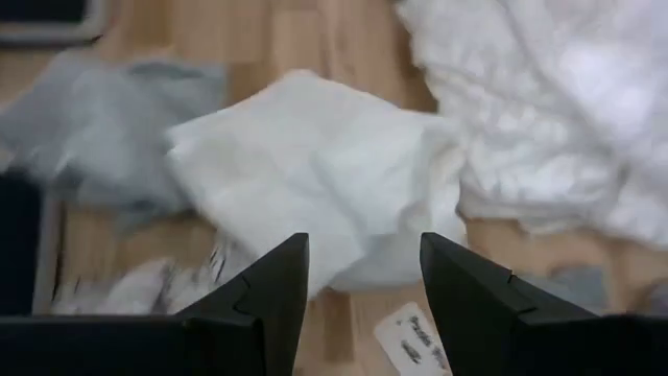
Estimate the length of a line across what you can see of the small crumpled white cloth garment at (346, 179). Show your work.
Physical span ≈ 16.8 cm
Opposite edges: (226, 236), (450, 130)
Apparent span = √((450 - 226)² + (236 - 130)²) = 248 px
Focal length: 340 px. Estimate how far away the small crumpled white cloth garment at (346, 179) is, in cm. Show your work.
Depth = focal length · physical span / apparent span = 340 · 16.8 / 248 = 23.0 cm
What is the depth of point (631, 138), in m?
0.194
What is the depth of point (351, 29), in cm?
28.8
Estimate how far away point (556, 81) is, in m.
0.198
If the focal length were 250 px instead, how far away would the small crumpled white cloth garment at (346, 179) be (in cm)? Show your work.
Depth = focal length · physical span / apparent span = 250 · 16.8 / 248 = 16.9 cm
